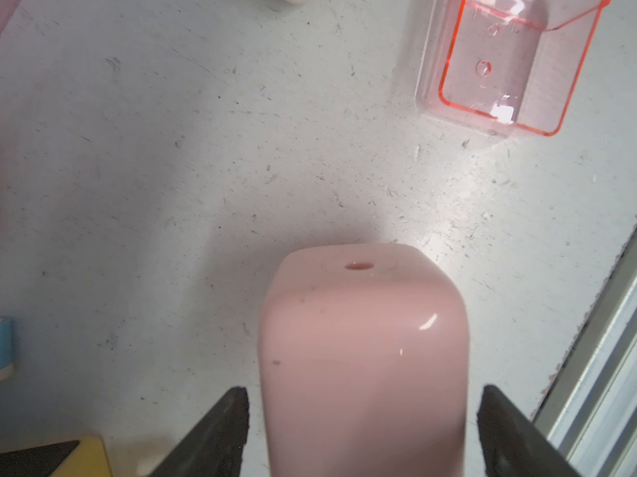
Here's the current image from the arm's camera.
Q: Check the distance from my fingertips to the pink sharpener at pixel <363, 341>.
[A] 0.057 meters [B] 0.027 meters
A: B
